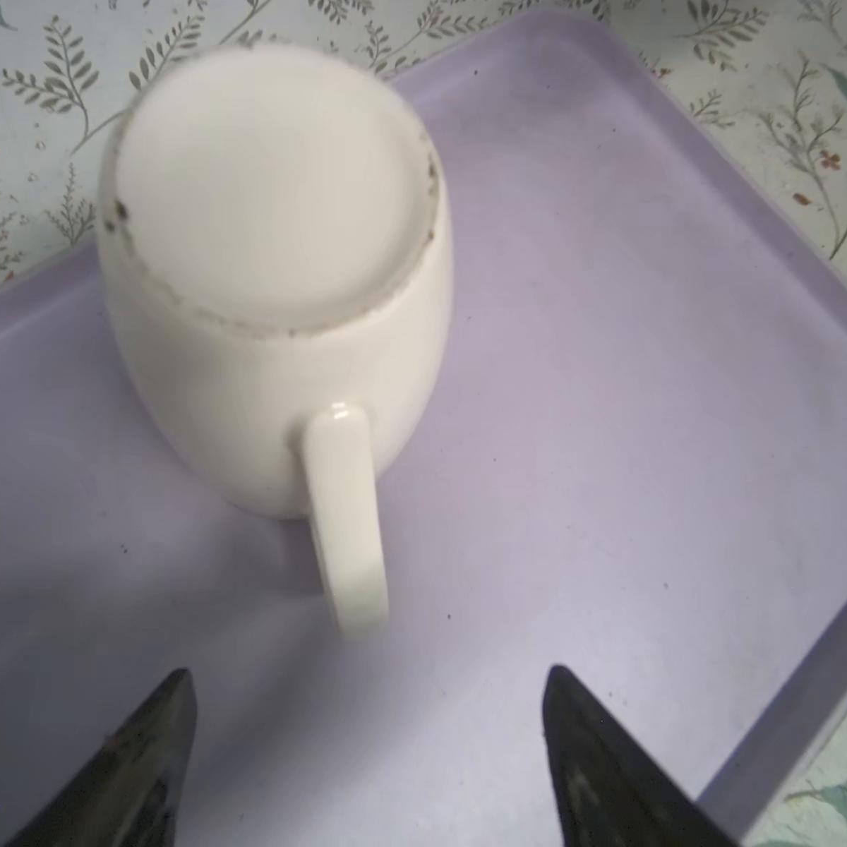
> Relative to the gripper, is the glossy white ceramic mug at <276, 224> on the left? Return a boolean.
True
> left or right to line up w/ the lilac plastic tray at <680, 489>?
Right.
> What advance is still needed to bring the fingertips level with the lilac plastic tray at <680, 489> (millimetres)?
88 millimetres.
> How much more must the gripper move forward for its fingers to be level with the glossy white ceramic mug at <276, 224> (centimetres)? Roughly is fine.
2 centimetres.
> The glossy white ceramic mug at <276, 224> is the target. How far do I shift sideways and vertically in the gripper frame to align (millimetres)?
Left 14 millimetres, up 80 millimetres.
